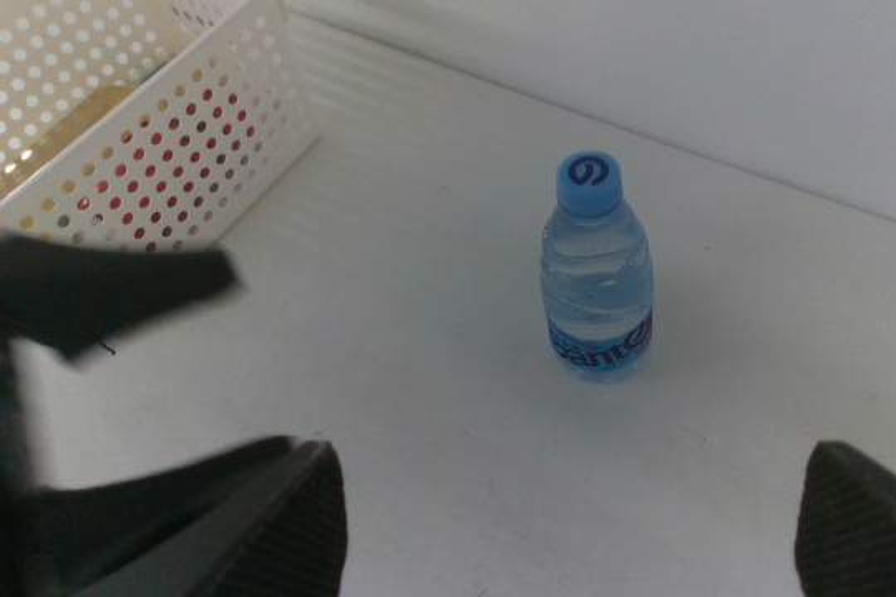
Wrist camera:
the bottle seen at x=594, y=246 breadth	5.9 cm.
